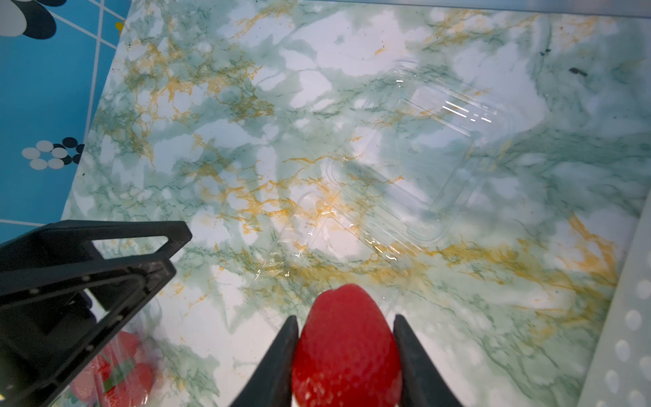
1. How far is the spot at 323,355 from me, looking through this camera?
I'd say 7.0 cm.
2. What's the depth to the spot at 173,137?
About 27.9 cm.
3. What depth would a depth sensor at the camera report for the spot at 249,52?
The spot at 249,52 sits about 24.8 cm away.
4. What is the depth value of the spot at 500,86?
15.8 cm or so.
